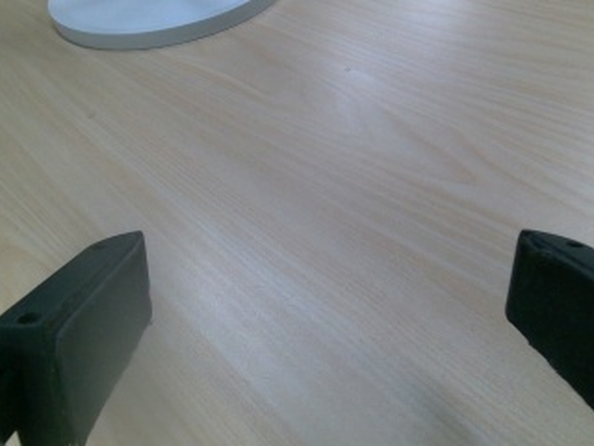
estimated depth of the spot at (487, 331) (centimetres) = 14.2
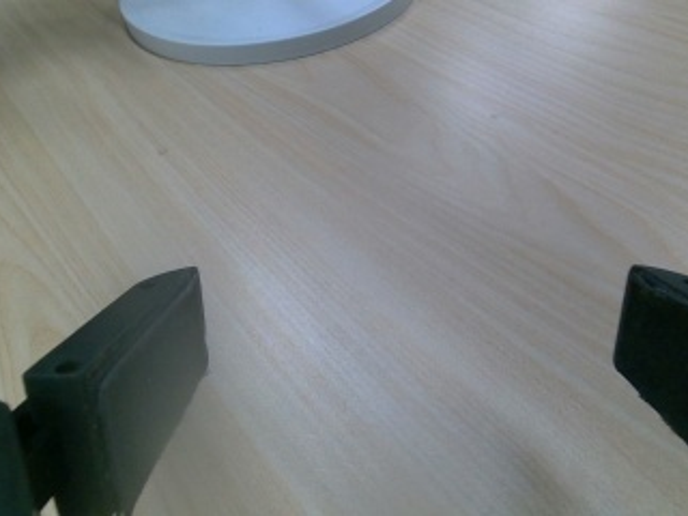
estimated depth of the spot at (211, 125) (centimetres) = 24.0
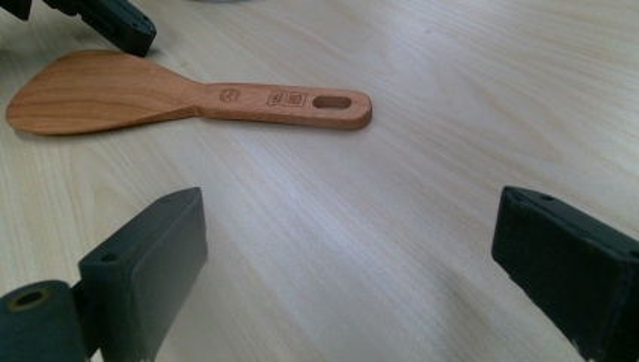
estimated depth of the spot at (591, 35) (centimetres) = 18.9
